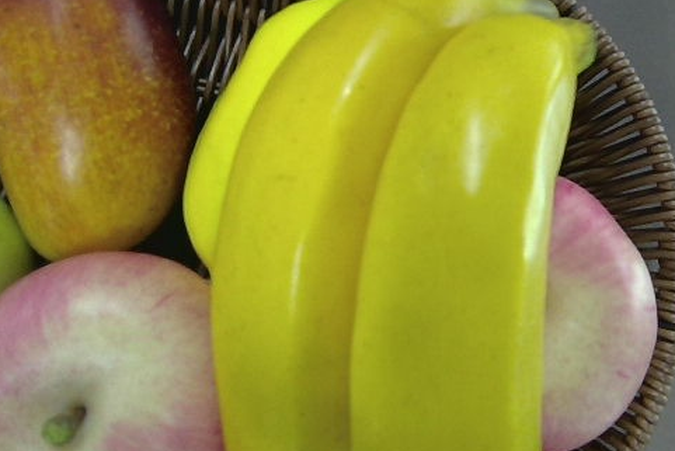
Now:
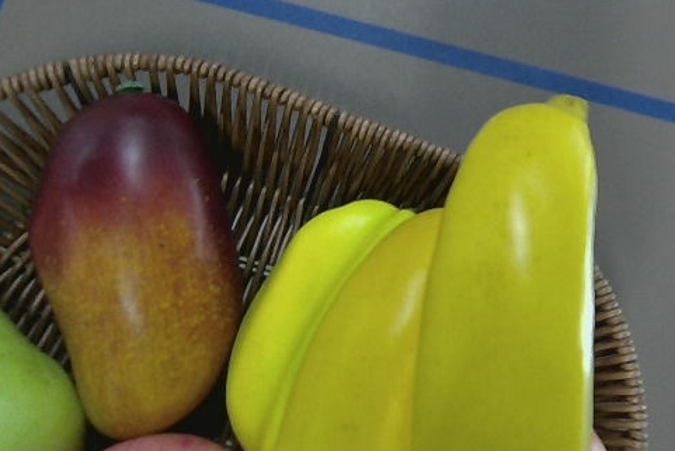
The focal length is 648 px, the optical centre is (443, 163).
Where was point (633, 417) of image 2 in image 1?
[669, 207]
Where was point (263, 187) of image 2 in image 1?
[216, 1]
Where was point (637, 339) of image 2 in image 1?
[672, 146]
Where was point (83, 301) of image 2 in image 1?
out of view
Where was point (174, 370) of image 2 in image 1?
[111, 172]
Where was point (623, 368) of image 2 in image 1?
[653, 151]
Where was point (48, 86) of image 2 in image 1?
out of view
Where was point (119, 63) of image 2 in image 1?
out of view
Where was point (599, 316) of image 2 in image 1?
[619, 93]
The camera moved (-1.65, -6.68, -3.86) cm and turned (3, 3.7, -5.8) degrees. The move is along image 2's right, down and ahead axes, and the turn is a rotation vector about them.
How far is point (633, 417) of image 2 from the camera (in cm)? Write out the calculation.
Match in image 1: (669, 207)
Lens distortion: small
Corrected for the turn = (669, 207) rotated by (-3, -3.7, 5.8) degrees = (617, 260)
Disparity in y = 260 − 417 = -157 px
Pixels from centre = 260 − 163 = 97 px
Depth = (focal length × move down − pixels from centre × move ahead) / disparity = (648 × (-6.68) − 97 × (-3.86)) / (-157) = (-4328.64 − (-374.42)) / (-157) = -3954.22 / (-157) = 25.2 cm
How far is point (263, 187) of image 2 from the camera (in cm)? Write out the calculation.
Match in image 1: (216, 1)
Lens distortion: small
Corrected for the turn = (216, 1) rotated by (-3, -3.7, 5.8) degrees = (187, 9)
Disparity in y = 9 − 187 = -178 px
Pixels from centre = 9 − 163 = -154 px
Depth = (focal length × move down − pixels from centre × move ahead) / disparity = (648 × (-6.68) − (-154) × (-3.86)) / (-178) = (-4328.64 − 594.44) / (-178) = -4923.08 / (-178) = 27.7 cm
